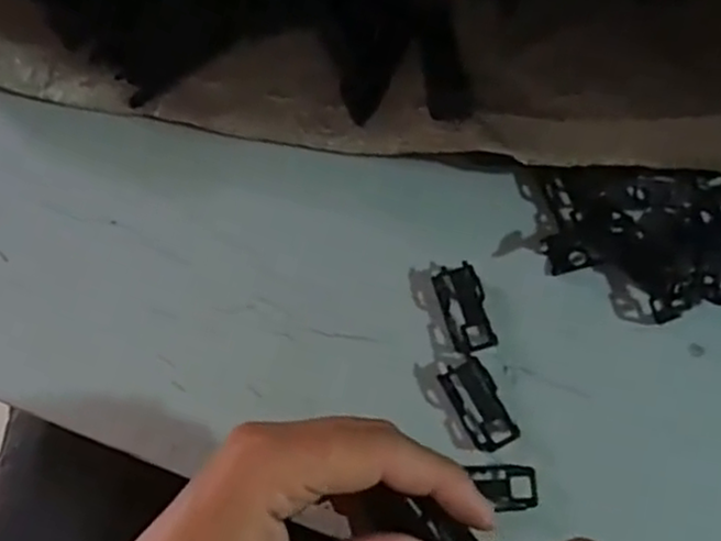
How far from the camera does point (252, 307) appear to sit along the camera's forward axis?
0.356m

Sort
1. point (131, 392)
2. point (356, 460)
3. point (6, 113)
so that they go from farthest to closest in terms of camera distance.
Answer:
point (6, 113) → point (131, 392) → point (356, 460)

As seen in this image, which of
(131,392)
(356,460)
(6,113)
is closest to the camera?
(356,460)

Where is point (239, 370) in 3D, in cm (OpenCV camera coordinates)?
(-5.4, 4.4, 35.0)

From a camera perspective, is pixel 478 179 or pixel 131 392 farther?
pixel 478 179

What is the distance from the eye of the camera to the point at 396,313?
36.0 centimetres

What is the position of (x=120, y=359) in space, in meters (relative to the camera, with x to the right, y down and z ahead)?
(-0.106, 0.039, 0.343)

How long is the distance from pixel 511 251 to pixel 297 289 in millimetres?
102

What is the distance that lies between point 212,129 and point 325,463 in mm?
201

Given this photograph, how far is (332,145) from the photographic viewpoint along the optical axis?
378mm

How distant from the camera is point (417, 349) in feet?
1.170

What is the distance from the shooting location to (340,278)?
0.362m

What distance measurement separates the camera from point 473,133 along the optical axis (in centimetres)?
36.6

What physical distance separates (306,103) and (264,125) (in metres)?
0.023

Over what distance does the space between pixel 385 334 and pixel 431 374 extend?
0.089ft

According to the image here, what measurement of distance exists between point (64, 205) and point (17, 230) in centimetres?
2.4

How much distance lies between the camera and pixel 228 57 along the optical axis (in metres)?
0.388

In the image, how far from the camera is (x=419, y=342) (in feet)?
1.172

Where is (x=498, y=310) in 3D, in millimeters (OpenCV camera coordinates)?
(64, 19, 368)

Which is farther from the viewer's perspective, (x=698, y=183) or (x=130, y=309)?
(x=698, y=183)

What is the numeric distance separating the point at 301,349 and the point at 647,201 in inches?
7.14

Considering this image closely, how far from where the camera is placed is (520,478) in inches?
13.14

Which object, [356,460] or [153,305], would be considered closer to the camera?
[356,460]
